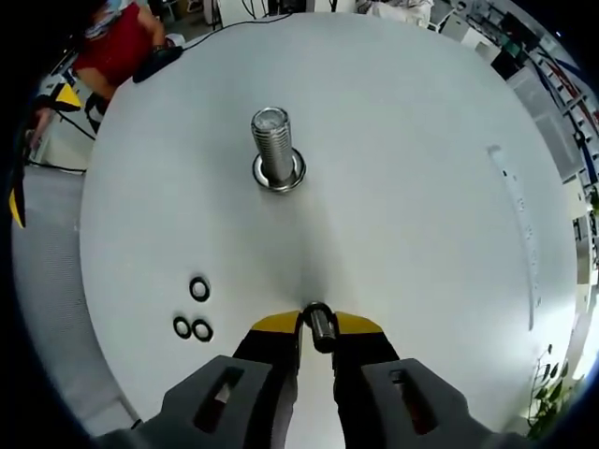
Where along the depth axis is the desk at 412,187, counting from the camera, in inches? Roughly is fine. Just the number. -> 6
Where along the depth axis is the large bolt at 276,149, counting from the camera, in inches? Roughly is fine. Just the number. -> 4
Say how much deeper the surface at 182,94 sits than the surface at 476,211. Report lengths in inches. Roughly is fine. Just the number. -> 1
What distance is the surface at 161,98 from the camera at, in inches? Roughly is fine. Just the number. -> 7
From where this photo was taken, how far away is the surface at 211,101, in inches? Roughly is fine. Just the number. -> 7
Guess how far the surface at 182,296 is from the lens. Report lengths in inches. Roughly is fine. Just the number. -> 5
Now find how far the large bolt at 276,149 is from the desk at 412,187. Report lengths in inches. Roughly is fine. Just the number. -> 5
